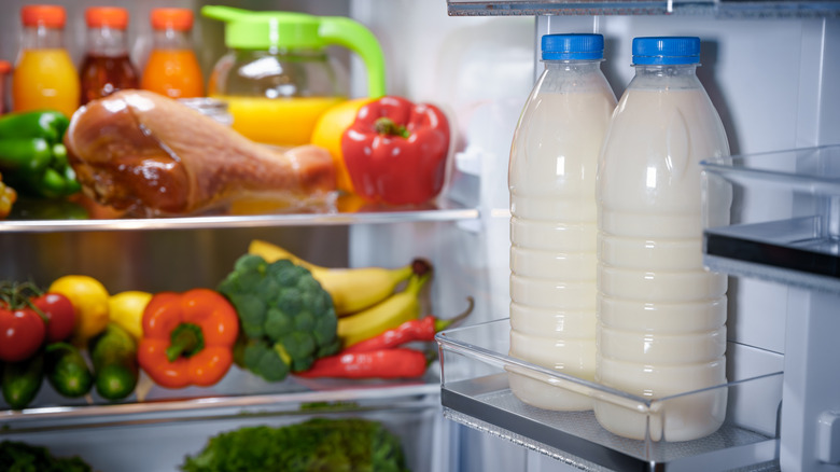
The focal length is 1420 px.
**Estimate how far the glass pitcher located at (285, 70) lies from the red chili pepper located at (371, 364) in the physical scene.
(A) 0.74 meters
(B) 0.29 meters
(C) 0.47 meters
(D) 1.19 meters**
(B) 0.29 meters

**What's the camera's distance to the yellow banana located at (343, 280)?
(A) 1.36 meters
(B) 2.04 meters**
(A) 1.36 meters

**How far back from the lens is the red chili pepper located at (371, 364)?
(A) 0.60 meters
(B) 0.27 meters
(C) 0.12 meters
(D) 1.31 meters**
(D) 1.31 meters

